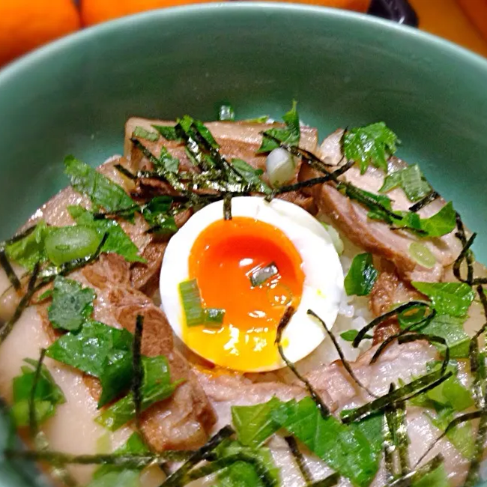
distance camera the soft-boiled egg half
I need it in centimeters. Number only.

18.9

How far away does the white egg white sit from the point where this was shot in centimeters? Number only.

19.0

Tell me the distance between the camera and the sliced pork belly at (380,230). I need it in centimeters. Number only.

18.8

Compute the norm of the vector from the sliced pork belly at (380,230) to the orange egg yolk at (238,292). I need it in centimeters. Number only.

3.9

